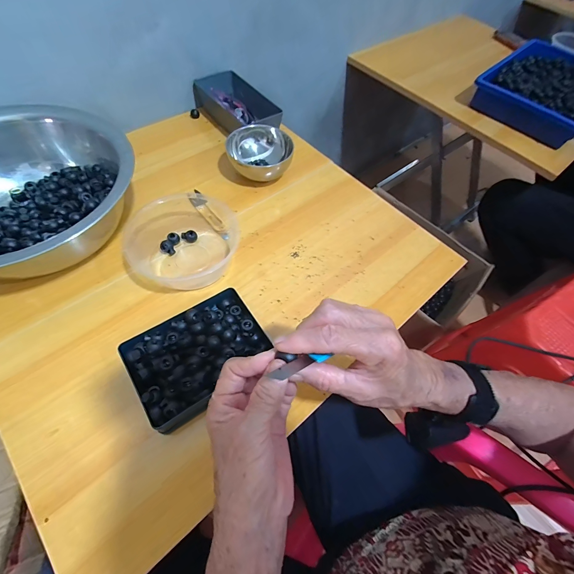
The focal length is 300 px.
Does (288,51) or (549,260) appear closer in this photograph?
(288,51)

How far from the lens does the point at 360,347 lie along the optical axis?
215 mm

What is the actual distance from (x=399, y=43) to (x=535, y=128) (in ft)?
1.84

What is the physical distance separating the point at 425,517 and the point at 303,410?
0.18 metres

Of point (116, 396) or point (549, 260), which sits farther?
point (549, 260)

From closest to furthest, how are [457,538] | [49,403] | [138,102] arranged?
1. [457,538]
2. [49,403]
3. [138,102]

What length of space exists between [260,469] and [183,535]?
0.417ft

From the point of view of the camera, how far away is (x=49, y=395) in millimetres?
332

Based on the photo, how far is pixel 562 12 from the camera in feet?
4.07

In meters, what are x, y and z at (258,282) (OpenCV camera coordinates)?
(-0.040, -0.005, 0.420)

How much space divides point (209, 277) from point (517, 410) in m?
0.38

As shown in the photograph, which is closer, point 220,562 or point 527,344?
point 220,562

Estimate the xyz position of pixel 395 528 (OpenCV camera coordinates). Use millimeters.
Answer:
(119, 265, 314)

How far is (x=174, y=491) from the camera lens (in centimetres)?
27.7

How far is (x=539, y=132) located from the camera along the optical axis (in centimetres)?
63.9

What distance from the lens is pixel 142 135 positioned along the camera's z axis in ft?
1.89

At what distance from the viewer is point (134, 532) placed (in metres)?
0.26

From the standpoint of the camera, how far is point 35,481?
0.940ft

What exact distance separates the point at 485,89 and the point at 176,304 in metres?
0.80

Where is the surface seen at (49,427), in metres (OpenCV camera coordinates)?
(-0.248, 0.147, 0.312)

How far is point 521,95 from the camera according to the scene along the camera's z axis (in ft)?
2.08

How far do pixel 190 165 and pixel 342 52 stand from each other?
1.872 ft

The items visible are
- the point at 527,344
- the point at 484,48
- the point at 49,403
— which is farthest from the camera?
the point at 484,48
